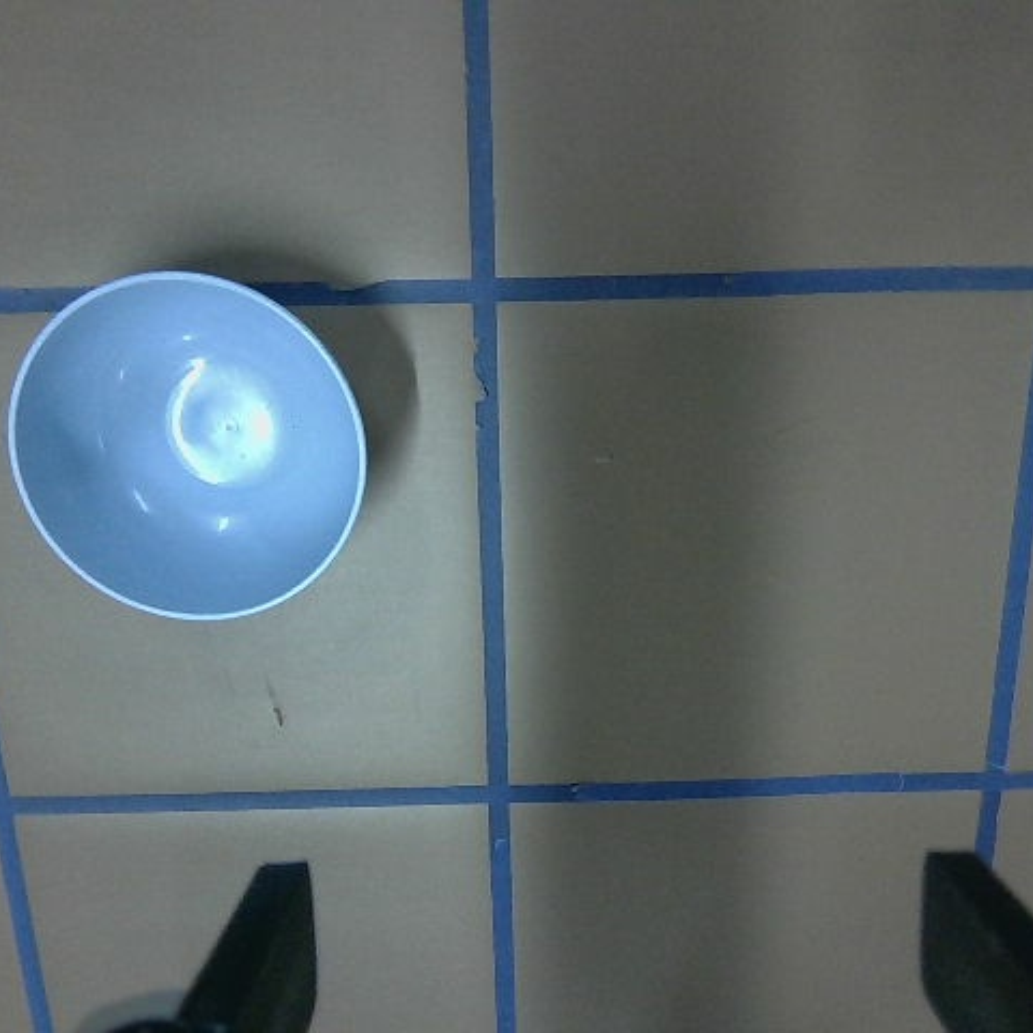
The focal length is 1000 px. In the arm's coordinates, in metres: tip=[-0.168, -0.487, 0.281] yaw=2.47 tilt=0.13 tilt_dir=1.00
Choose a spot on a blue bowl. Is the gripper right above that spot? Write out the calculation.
Blue bowl: at (186, 429)
Going straight down, the gripper lands at: (555, 494)
Error right in the image ≈ -0.158 m
Error up in the image ≈ 0.034 m
Image right, in the arm's axes = (cos(yaw), sin(yaw)) = (cos(2.47), sin(2.47)) = (-0.783, 0.622)
Image up, in the arm's axes = (-sin(yaw), cos(yaw)) = (-0.622, -0.783)
Move = error right · image right + error up · image up = -0.158 · (-0.783, 0.622) + 0.034 · (-0.622, -0.783) = (0.103, -0.125) m
Goal = tip + move = (-0.168, -0.487) + (0.103, -0.125) = (-0.065, -0.612) m
Length of the move = √(0.103² + (-0.125)²) = 0.162 m
Lined up (within 0.02 m)? 0.162 ≥ 0.02, so no
